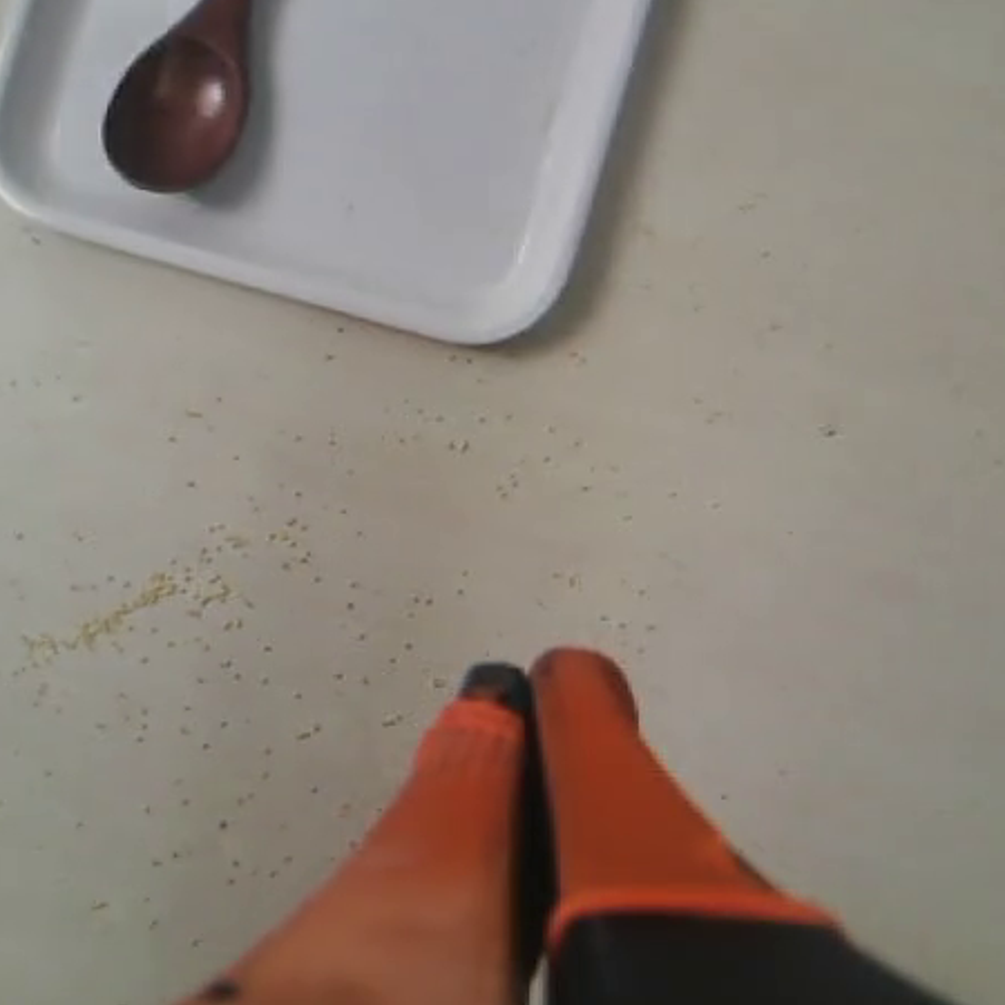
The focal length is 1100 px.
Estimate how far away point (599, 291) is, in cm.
35.5
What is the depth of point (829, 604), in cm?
34.9
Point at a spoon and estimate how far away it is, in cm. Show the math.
Location: (175, 121)
Endpoints: (149, 49), (249, 99)
Size in pixels = √((249 − 149)² + (99 − 49)²) = 112 px
True size ≈ 3.5 cm
Distance = focal length × true size / size in pixels = 1100 × 3.5 / 112 = 34.4 cm
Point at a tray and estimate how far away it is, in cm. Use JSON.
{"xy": [414, 173], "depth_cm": 35.7}
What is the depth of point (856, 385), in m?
0.35
